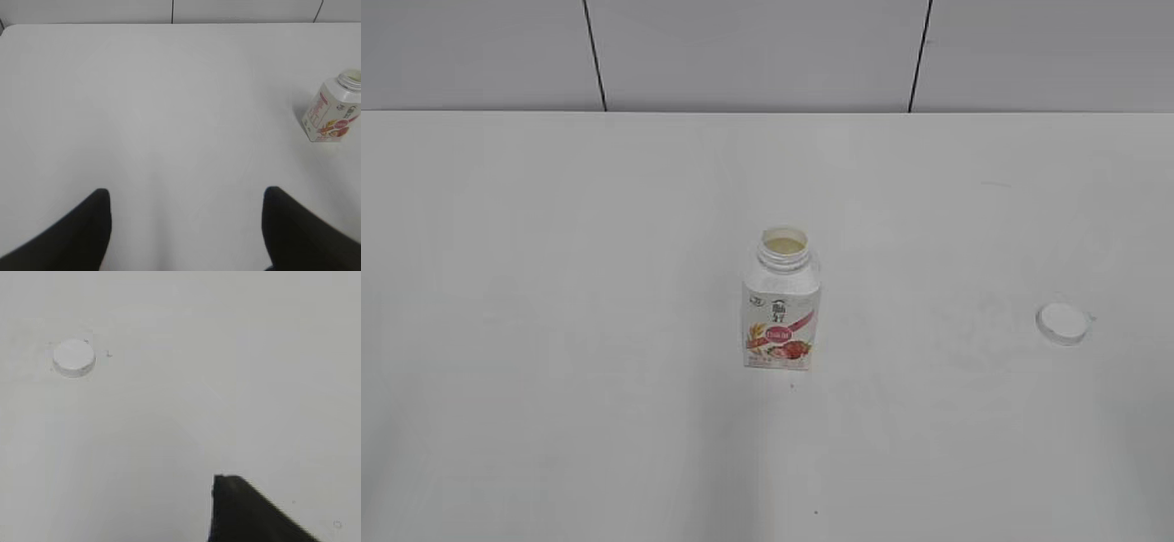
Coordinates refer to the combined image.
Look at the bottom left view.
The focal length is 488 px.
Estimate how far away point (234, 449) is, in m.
0.407
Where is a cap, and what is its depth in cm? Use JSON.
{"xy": [75, 356], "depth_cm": 46.1}
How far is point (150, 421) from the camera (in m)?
0.422
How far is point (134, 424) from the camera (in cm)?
41.9
